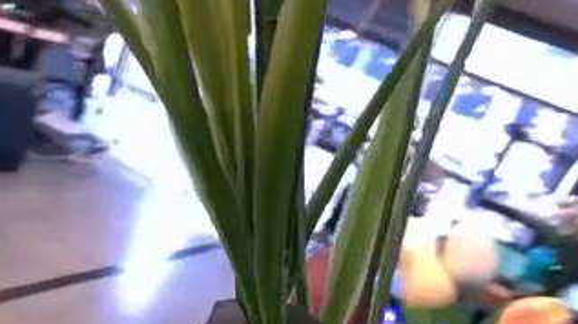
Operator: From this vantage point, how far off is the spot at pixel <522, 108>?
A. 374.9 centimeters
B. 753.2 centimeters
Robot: A. 374.9 centimeters
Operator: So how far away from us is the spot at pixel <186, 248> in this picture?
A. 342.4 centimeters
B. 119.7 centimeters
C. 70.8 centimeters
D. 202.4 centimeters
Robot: A. 342.4 centimeters
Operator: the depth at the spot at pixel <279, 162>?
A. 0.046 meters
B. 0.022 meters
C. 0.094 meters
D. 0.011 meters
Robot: C. 0.094 meters
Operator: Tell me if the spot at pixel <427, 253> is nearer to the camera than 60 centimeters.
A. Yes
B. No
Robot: A. Yes
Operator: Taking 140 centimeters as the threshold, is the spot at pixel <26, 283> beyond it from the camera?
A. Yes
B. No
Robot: A. Yes
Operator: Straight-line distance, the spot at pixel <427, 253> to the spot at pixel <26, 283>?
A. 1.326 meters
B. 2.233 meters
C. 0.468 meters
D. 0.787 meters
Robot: B. 2.233 meters
